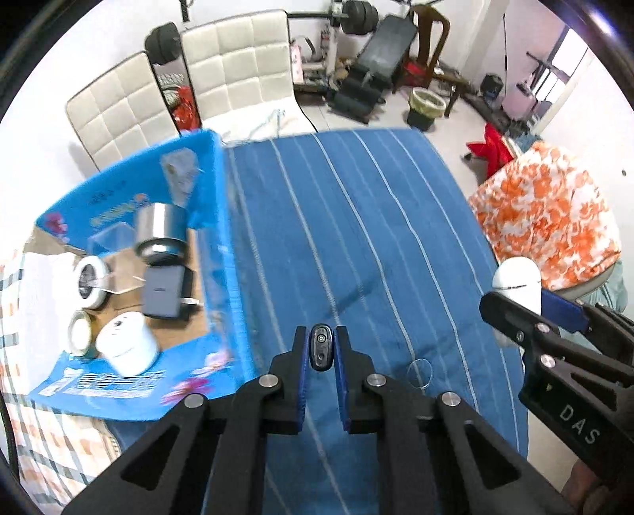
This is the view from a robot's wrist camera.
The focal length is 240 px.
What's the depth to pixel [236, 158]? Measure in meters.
0.326 meters
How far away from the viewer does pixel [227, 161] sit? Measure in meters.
0.324 meters
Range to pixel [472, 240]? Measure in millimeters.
310 millimeters
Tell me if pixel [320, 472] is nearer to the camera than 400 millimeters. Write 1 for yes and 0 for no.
1
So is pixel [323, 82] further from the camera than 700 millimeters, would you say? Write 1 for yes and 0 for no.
1
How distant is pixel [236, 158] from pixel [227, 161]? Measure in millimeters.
15 millimeters
